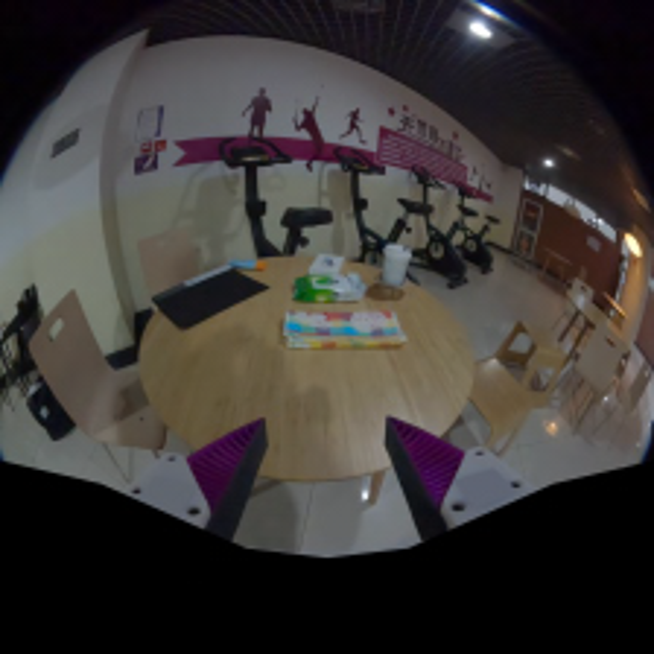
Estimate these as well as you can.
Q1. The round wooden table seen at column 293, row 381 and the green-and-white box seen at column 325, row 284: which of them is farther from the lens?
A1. the green-and-white box

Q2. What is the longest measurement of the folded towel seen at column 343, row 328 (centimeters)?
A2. 28.5 cm

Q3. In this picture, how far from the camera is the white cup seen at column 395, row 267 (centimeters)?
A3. 76.4 cm

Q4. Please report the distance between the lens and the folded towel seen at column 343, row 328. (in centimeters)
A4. 60.7 cm

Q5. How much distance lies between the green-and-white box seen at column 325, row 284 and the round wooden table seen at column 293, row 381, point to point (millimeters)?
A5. 357 mm

